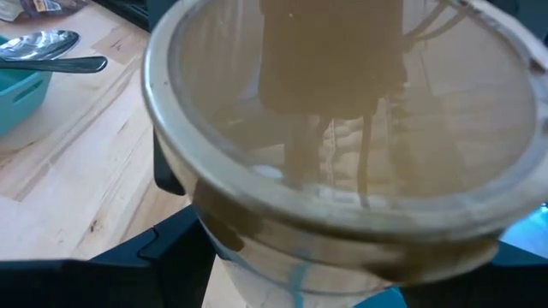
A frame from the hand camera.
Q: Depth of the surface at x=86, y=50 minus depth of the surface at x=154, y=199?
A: about 2.8 inches
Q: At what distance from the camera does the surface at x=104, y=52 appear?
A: about 14.0 inches
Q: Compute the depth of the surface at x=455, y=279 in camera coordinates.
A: about 2.5 inches
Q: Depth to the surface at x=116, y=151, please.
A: about 11.0 inches
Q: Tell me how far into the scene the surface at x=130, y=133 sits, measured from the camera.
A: about 11.8 inches
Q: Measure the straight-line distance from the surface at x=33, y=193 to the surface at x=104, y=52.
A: about 8.5 inches
